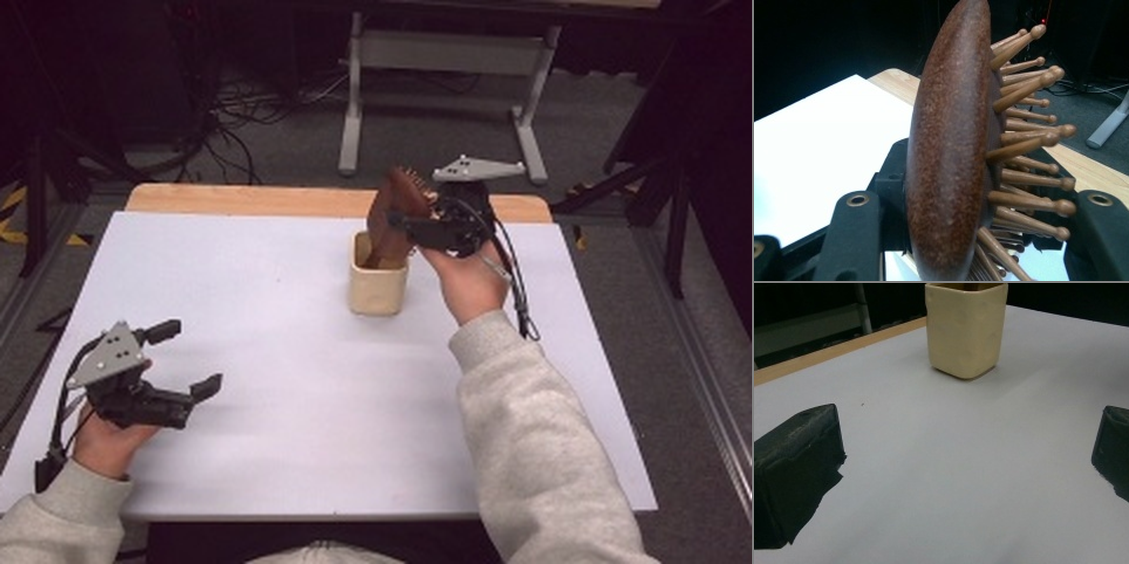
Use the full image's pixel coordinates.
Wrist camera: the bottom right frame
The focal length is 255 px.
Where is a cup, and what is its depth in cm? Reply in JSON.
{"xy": [966, 330], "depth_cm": 29.8}
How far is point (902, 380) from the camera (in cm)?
34.6
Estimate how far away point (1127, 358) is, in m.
0.402
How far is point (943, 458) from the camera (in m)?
0.232
